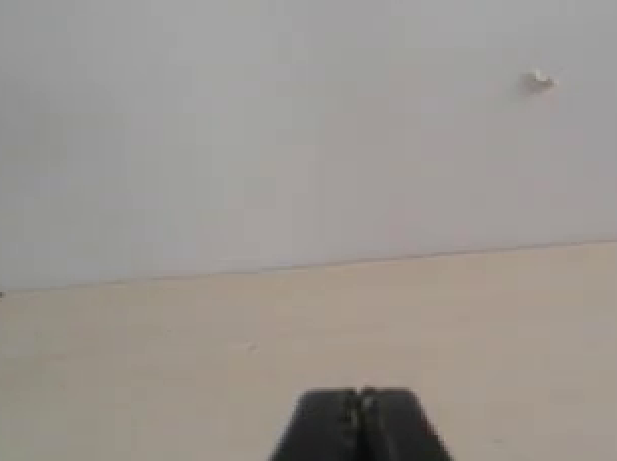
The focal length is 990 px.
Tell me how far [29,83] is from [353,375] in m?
0.284

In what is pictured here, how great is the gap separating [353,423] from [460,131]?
23.08 inches

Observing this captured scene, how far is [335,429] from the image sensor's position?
0.103m

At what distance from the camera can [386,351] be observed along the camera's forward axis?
0.602 metres

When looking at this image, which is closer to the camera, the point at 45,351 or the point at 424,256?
the point at 45,351

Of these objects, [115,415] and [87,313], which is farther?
[87,313]

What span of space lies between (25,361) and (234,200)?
0.173 meters

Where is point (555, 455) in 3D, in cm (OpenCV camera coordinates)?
(12.2, 11.1, 49.0)

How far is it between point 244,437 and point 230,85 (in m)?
0.241

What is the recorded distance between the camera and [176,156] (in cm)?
67.8

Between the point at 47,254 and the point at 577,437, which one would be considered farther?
the point at 47,254

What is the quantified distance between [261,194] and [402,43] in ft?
0.473

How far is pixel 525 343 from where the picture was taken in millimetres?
593

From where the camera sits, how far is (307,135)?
67.4cm

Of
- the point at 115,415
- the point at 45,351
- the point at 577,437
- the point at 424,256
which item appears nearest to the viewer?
the point at 577,437

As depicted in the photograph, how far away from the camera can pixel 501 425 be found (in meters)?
0.518

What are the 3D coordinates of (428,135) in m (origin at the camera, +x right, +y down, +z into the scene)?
(0.083, -0.065, 0.677)

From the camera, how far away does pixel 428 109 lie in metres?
0.667

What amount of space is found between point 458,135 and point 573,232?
118 millimetres

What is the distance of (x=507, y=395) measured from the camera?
1.788 feet

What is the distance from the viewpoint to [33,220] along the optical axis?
697mm

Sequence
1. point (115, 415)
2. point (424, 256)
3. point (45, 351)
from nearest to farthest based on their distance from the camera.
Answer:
point (115, 415), point (45, 351), point (424, 256)

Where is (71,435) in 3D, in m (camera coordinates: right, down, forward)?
(-0.128, 0.111, 0.551)
